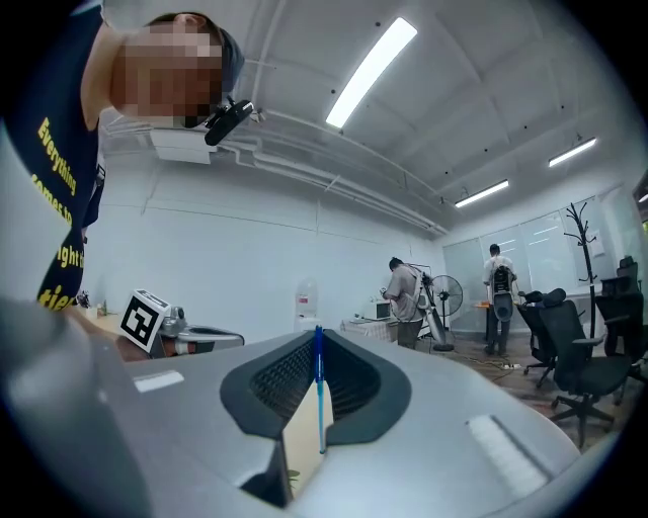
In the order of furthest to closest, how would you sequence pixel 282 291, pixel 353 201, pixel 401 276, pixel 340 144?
pixel 353 201, pixel 340 144, pixel 282 291, pixel 401 276

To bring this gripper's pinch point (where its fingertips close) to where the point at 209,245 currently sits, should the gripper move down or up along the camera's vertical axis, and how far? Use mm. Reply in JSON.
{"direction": "up", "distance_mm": 203}

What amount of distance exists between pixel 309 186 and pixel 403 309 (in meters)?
2.40

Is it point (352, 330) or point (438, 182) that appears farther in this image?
point (438, 182)

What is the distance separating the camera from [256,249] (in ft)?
6.48

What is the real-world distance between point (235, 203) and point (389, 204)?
2634 mm

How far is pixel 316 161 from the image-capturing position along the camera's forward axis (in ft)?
8.26

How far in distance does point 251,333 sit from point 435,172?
15.492ft

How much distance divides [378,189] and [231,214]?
2.87 m

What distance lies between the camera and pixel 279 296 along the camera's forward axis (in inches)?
77.56

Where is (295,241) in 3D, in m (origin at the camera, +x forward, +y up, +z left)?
(2.238, 0.231, 0.418)

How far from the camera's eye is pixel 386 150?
2.53 m

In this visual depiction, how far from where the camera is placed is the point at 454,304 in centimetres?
234.8

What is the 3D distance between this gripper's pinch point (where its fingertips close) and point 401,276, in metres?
1.83

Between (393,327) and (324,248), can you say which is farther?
(324,248)

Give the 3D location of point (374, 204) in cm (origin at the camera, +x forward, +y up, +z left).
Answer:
(265.0, 95.3, -92.7)

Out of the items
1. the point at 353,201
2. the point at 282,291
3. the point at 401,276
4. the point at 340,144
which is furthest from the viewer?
the point at 353,201

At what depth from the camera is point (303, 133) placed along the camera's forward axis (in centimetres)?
211.3

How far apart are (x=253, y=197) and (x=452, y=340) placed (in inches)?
182.38

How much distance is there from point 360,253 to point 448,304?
211.0 cm

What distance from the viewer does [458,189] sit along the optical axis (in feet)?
9.92

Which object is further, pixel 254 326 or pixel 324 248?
pixel 324 248

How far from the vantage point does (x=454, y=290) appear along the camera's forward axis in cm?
235.7

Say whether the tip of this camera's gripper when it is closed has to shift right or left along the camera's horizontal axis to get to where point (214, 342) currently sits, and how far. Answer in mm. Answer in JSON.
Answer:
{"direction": "left", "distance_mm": 154}

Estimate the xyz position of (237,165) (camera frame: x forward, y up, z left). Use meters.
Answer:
(2.085, 1.488, 1.395)

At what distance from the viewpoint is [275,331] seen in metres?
1.85

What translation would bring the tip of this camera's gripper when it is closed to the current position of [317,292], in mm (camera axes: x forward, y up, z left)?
(1862, -418, 71)
